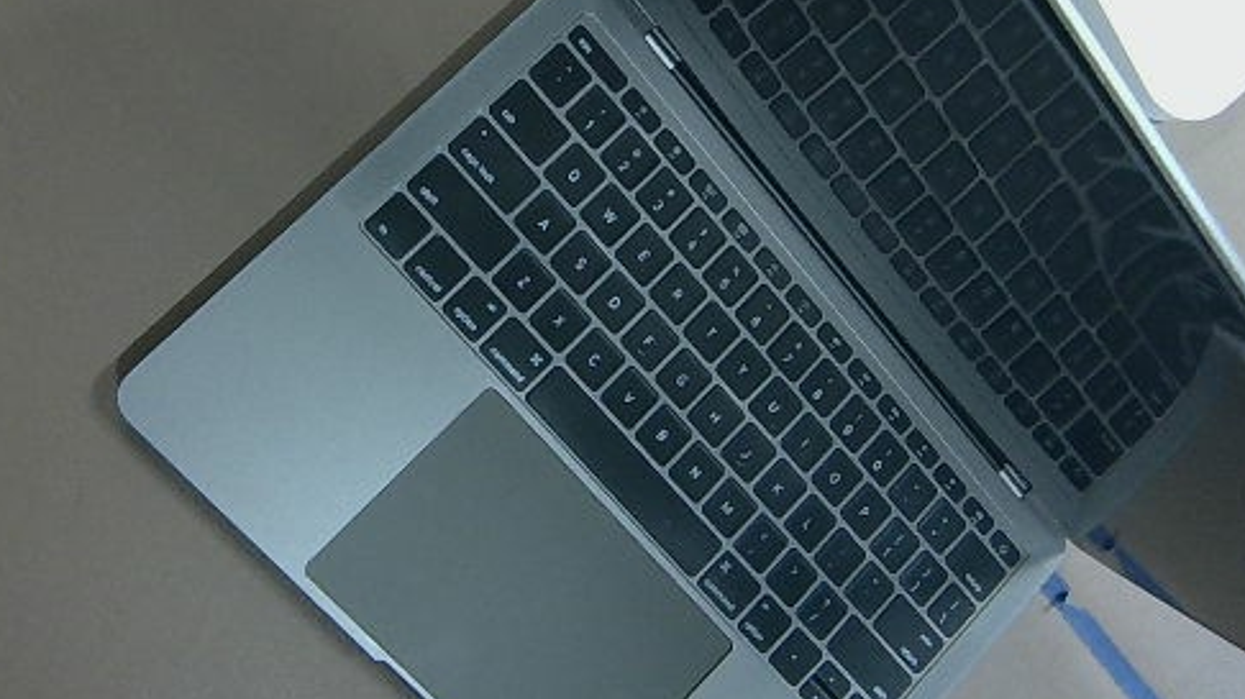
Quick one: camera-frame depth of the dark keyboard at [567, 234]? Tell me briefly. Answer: Roughly 41.3cm from the viewpoint.
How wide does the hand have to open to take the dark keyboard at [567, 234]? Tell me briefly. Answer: Roughly 10.1cm.
